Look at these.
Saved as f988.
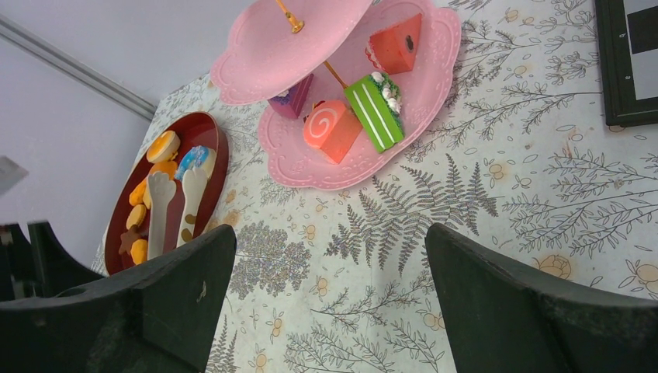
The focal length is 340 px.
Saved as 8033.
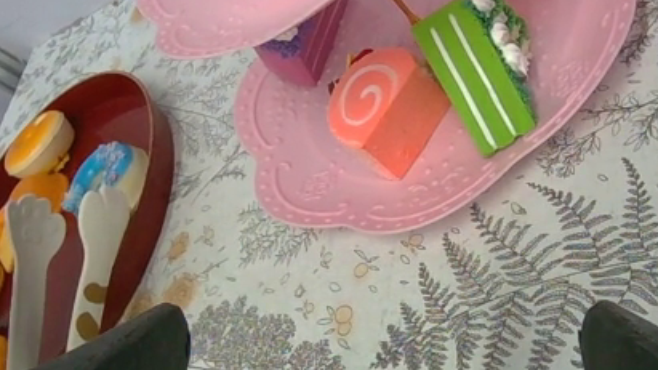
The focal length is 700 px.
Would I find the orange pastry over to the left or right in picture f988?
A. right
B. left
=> B.
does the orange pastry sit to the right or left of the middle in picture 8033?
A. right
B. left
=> B.
